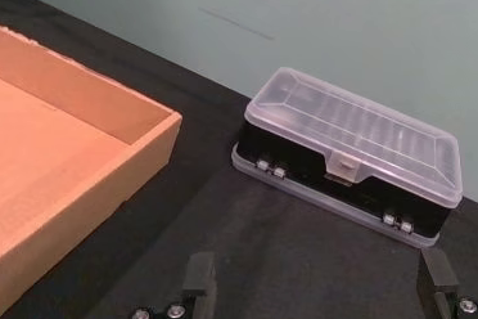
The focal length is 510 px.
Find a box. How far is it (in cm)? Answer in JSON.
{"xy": [319, 140], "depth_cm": 33.5}
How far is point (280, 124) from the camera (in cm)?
34.0
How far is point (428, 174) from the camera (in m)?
0.340
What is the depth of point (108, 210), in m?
0.280
